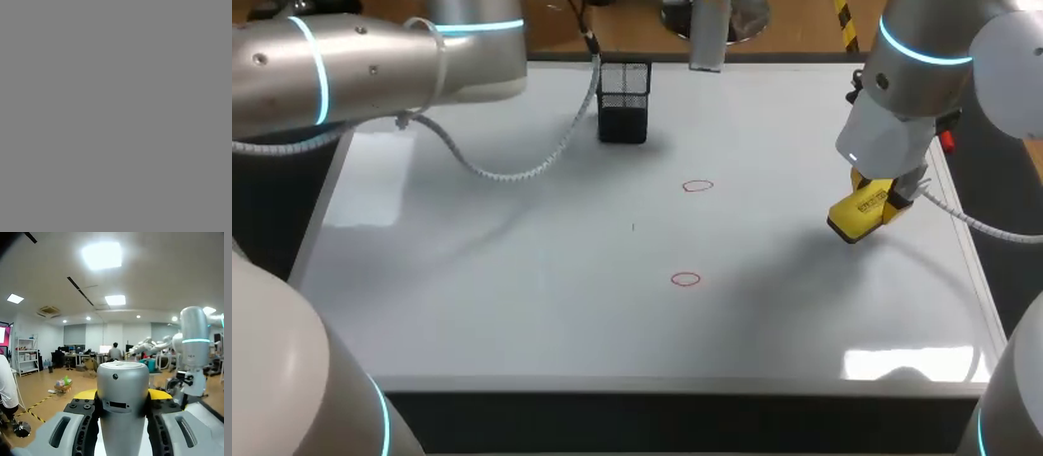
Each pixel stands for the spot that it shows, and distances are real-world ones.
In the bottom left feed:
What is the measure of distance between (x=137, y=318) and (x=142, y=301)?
155.2cm

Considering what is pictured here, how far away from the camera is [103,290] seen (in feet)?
7.901

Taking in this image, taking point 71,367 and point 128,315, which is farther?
point 71,367

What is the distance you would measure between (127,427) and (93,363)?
350.7cm

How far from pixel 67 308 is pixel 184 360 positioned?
398.7 centimetres

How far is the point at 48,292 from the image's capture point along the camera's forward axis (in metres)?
2.069

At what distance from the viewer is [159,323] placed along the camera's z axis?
4632mm

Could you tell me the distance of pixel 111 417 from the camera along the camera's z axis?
0.069 m

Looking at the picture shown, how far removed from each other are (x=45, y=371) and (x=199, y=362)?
509.5cm

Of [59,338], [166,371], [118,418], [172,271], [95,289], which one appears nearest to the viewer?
[118,418]

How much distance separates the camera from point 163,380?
8.922 ft

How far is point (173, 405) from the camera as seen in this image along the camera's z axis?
0.056 meters

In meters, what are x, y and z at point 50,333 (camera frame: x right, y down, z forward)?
(-3.396, -0.589, 4.623)

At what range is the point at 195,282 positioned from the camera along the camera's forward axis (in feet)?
4.349

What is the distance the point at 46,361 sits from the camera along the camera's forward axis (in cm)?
428.1

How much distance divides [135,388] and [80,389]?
268.7cm

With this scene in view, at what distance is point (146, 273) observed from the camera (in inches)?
63.28

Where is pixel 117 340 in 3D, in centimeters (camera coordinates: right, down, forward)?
(24.5, -17.6, 498.3)

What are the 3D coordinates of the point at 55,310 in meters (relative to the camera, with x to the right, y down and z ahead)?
(-2.348, -1.373, 3.396)

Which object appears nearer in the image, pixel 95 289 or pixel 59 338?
pixel 95 289

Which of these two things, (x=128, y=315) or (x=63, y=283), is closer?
(x=63, y=283)

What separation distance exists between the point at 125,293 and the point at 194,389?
9.409 feet

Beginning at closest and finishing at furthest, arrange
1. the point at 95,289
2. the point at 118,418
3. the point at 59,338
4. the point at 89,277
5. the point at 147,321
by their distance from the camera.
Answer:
the point at 118,418 → the point at 89,277 → the point at 95,289 → the point at 147,321 → the point at 59,338
